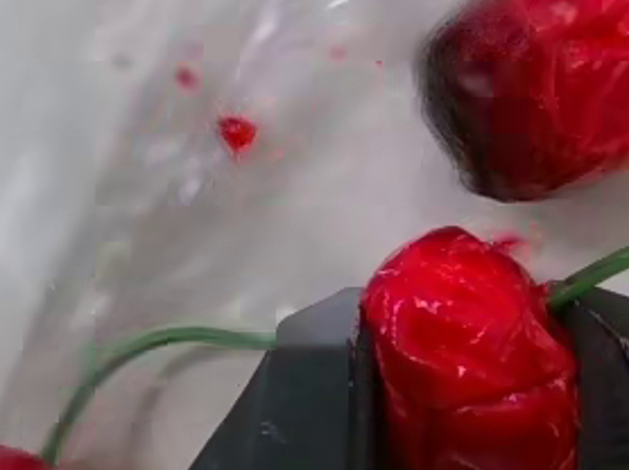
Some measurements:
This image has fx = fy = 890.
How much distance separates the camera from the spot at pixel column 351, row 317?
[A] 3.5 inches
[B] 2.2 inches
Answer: A
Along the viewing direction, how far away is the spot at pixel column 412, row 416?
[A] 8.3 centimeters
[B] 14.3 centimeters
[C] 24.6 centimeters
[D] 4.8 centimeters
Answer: A
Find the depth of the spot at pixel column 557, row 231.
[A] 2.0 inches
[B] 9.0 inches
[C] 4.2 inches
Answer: C
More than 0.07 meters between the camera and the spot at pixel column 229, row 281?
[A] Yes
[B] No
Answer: A
